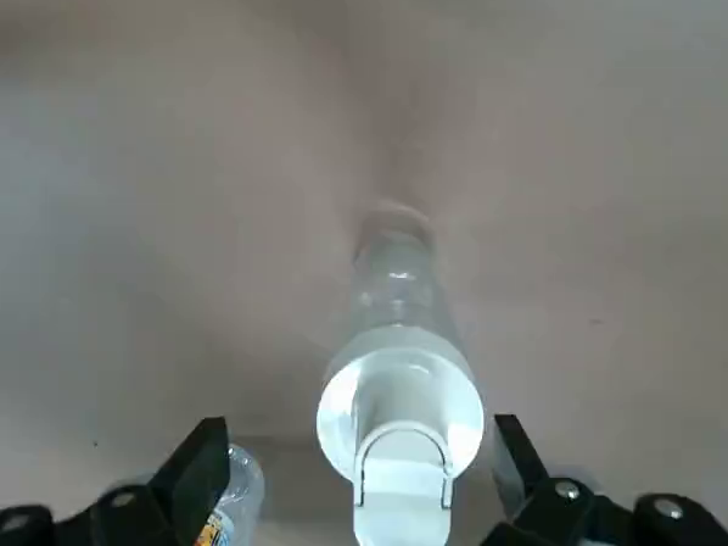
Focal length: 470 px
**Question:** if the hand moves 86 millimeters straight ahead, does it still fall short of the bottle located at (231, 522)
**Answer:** Yes.

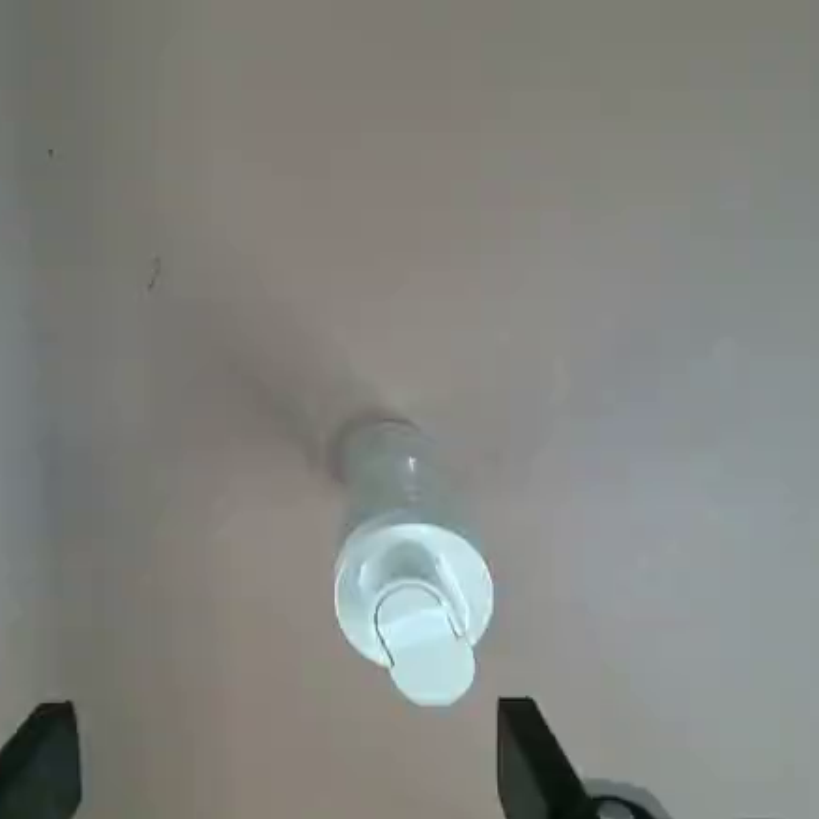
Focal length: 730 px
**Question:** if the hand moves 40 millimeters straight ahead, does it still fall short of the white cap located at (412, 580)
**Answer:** Yes.

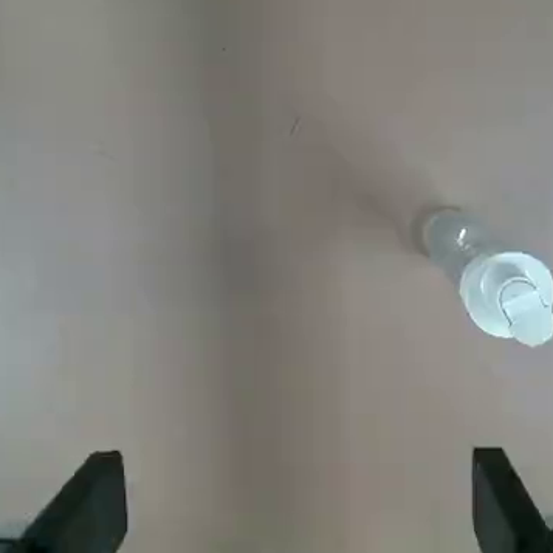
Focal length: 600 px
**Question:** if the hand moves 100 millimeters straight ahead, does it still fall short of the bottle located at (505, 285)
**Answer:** Yes.

